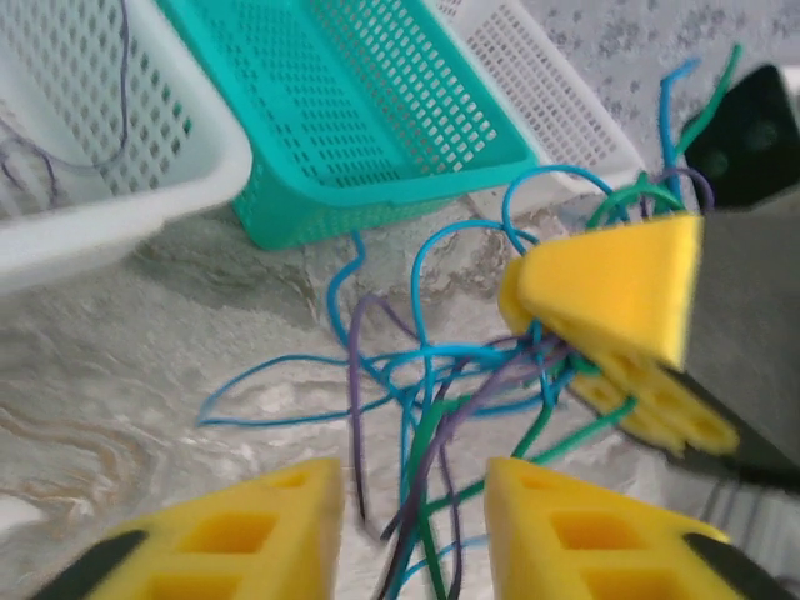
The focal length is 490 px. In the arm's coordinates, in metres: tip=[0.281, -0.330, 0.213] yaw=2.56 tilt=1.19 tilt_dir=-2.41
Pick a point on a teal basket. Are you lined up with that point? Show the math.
Teal basket: pixel (370, 121)
Spot straight below the gripper: (182, 599)
Error right in the picture ~ 0.058 m
Error up in the picture ~ 0.412 m
Picture right, in the arm's axes = (cos(yaw), sin(yaw)) = (cos(2.56), sin(2.56)) = (-0.836, 0.549)
Picture up, in the arm's axes = (-sin(yaw), cos(yaw)) = (-0.549, -0.836)
Move = error right * picture right + error up * picture up = 0.058 * (-0.836, 0.549) + 0.412 * (-0.549, -0.836) = (-0.275, -0.313) m
Target = tip + move = (0.281, -0.330) + (-0.275, -0.313) = (0.006, -0.643) m
Distance to move = sqrt((-0.275)**2 + (-0.313)**2) = 0.417 m
Lined up (within 0.02 m)? 0.417 >= 0.02, so no
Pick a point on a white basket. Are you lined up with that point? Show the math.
White basket: pixel (184, 163)
Spot straight below the gripper: (182, 599)
Error right in the picture ~ -0.068 m
Error up in the picture ~ 0.177 m
Picture right, in the arm's axes = (cos(yaw), sin(yaw)) = (cos(2.56), sin(2.56)) = (-0.836, 0.549)
Picture up, in the arm's axes = (-sin(yaw), cos(yaw)) = (-0.549, -0.836)
Move = error right * picture right + error up * picture up = -0.068 * (-0.836, 0.549) + 0.177 * (-0.549, -0.836) = (-0.040, -0.185) m
Target = tip + move = (0.281, -0.330) + (-0.040, -0.185) = (0.241, -0.515) m
Distance to move = sqrt((-0.040)**2 + (-0.185)**2) = 0.189 m
Lined up (within 0.02 m)? 0.189 >= 0.02, so no
